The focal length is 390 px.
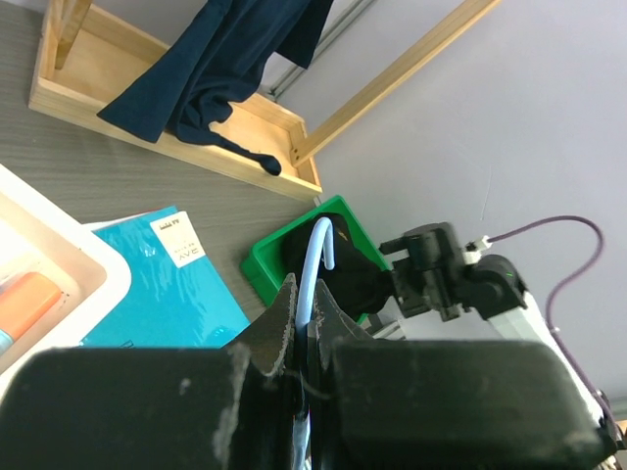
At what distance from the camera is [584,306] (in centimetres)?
73.7

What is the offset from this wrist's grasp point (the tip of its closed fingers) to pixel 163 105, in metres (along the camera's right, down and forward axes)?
(-0.182, -0.179, 0.318)

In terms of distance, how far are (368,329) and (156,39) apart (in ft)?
2.492

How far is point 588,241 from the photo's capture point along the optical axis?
0.724m

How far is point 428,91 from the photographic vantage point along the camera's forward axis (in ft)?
2.874

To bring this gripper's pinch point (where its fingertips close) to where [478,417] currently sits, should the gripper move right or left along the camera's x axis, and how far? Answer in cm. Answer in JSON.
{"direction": "right", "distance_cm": 1.6}

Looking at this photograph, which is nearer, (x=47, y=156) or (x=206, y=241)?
(x=47, y=156)

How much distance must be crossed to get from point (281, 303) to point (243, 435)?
7.2cm

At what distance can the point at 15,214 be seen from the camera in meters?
0.238

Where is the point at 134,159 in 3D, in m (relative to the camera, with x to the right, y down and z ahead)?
(-0.300, -0.130, 0.639)

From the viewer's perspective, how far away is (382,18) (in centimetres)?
92.5

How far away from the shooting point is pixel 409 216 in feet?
3.055

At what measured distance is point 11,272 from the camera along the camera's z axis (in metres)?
0.228

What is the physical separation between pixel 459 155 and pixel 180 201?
0.596 m

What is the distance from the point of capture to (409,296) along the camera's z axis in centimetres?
64.3

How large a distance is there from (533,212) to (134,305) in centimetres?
74.6

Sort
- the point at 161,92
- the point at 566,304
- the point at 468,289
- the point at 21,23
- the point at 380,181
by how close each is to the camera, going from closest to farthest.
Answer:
the point at 161,92 → the point at 468,289 → the point at 21,23 → the point at 566,304 → the point at 380,181

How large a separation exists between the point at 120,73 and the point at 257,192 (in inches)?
13.17

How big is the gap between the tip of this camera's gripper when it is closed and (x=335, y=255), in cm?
57.4

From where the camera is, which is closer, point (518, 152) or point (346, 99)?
point (518, 152)

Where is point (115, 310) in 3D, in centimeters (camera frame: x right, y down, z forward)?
(-25.0, 9.3, 48.0)

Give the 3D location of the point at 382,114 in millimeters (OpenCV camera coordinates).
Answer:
(168, -304, 948)

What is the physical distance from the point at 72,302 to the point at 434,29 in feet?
2.490

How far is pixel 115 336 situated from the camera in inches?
18.33

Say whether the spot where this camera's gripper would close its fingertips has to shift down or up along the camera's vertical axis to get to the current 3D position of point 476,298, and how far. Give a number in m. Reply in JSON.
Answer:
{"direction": "down", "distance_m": 0.063}

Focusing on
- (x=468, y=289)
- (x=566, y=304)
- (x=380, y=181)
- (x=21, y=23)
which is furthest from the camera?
(x=380, y=181)

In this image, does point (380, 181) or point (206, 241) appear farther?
point (380, 181)
